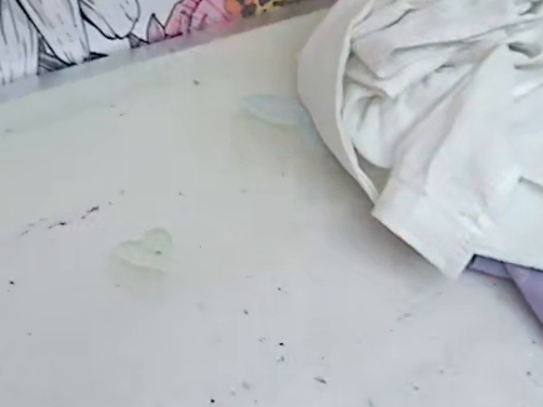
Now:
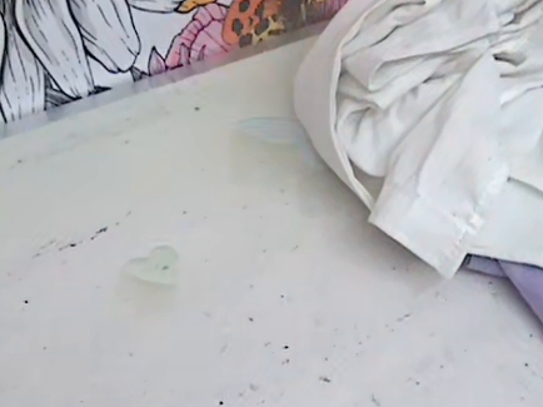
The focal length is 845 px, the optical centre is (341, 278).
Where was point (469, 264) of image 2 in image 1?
[475, 266]
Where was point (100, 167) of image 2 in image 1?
[94, 140]
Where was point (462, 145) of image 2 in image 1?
[473, 140]
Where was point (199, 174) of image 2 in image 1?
[197, 153]
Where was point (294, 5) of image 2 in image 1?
out of view
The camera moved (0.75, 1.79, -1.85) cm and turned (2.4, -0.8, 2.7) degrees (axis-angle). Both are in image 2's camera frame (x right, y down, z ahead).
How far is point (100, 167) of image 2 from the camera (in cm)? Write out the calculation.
Same point in image 1: (94, 140)
Lens distortion: small, but non-square pixels can throw off triangulation
Depth ≈ 58.3 cm
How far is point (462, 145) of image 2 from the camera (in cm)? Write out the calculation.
Same point in image 1: (473, 140)
Lens distortion: small, but non-square pixels can throw off triangulation
Depth ≈ 50.2 cm
